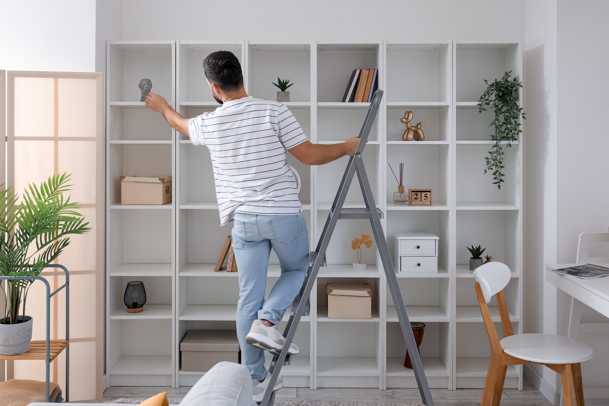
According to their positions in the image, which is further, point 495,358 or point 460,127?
point 460,127

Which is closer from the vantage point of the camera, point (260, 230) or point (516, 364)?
point (260, 230)

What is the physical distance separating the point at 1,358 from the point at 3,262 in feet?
1.48

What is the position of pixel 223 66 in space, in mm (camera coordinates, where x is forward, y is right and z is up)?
(1768, -330, 555)

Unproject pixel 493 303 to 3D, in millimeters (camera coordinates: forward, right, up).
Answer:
(3008, 1309, -691)

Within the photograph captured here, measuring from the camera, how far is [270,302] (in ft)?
5.87

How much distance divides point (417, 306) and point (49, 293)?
2209 mm

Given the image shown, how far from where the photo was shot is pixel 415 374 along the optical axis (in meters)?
1.77

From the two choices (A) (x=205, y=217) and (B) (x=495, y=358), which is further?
(A) (x=205, y=217)

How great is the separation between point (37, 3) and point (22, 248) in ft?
5.09

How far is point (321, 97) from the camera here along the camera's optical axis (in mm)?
2975

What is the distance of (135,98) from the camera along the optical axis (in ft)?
9.72

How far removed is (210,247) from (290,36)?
1550mm

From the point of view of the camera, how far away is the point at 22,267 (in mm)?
2123

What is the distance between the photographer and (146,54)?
295 cm

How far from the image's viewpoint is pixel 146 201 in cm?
272

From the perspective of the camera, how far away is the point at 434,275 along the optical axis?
8.87ft

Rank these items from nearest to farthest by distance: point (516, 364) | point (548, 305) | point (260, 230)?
point (260, 230) → point (516, 364) → point (548, 305)

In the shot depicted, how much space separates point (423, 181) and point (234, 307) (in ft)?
5.11

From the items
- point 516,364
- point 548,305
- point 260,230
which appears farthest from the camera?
point 548,305

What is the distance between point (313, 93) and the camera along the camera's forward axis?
2.69m

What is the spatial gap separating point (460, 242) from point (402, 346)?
82 centimetres

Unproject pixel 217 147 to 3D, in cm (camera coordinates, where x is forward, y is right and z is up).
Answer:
(182, -36, 23)
